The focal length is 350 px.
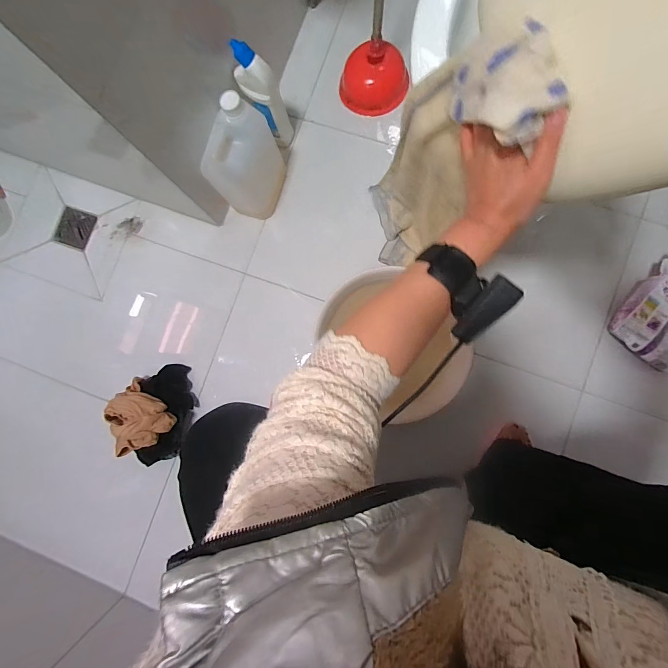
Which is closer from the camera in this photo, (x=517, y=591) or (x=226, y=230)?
(x=517, y=591)

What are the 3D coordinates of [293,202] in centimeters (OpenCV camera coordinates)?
(-10.0, -32.7, 86.9)

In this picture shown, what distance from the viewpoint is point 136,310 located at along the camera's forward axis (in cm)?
192.1

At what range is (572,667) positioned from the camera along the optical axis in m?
0.17

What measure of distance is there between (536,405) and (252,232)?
765 millimetres

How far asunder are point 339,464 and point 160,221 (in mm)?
848

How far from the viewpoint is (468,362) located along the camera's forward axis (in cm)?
67.3

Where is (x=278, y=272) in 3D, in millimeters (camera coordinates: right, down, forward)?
(-144, -160, 906)

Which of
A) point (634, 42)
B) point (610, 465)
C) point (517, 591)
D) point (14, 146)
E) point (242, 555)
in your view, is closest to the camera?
point (242, 555)

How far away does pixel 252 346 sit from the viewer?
851mm

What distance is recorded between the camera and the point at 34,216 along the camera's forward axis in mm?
862

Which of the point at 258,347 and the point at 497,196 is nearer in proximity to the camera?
the point at 497,196

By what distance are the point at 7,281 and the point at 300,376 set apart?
107.3cm

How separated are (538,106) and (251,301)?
0.69 metres

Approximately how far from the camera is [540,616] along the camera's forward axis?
0.19 meters

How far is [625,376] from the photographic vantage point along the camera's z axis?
74.3 centimetres

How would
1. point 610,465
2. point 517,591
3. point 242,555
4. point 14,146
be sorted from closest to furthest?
point 242,555
point 517,591
point 610,465
point 14,146

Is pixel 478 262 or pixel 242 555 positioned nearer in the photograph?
pixel 242 555

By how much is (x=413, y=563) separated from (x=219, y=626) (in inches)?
3.17

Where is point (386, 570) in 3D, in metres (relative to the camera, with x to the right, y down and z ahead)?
(0.022, 0.098, 0.144)

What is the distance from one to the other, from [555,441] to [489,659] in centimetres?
72.7

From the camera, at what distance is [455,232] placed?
0.33 m

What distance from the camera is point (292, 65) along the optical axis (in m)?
0.88
